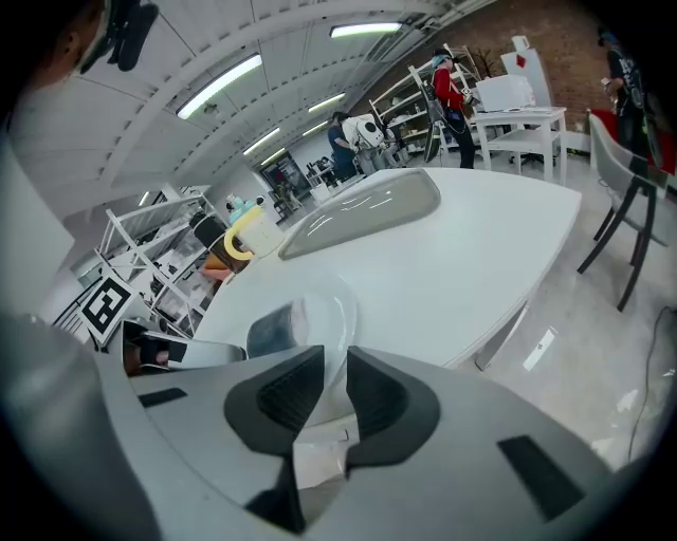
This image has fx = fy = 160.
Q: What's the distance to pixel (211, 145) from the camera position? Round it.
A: About 2.38 meters
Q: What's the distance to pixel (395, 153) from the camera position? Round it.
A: About 3.21 meters
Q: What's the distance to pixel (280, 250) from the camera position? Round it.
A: About 0.39 meters
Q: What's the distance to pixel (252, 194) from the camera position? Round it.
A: About 4.11 meters
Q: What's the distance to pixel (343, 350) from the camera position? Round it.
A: About 0.12 meters
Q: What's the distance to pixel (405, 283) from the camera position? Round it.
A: About 0.14 meters
